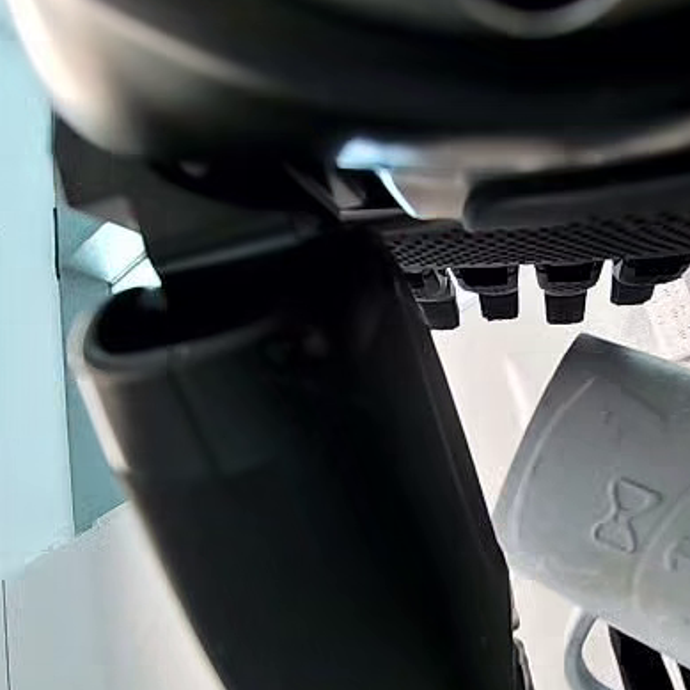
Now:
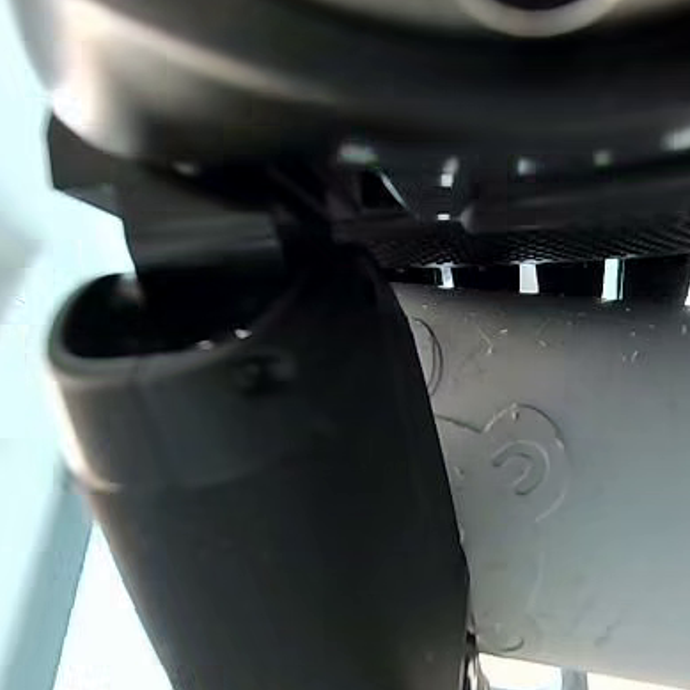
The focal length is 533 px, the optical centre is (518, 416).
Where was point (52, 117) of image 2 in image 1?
on the gripper
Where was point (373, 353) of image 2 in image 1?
on the gripper
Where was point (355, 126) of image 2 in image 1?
on the gripper
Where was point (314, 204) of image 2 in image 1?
on the gripper
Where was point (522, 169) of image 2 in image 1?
on the gripper
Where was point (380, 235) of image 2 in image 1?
on the gripper
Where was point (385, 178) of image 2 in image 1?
on the gripper
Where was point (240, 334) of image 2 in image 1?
on the gripper
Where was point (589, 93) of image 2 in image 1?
on the gripper
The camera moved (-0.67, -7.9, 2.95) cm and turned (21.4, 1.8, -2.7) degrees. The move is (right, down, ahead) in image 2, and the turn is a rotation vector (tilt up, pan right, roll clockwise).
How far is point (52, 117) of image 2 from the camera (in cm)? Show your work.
In image 1: it moves with the camera, so can't triangulate
Depth by eye ~ 4.6 cm
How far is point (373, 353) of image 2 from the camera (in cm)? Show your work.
In image 1: it moves with the camera, so can't triangulate
Depth by eye ~ 5.5 cm
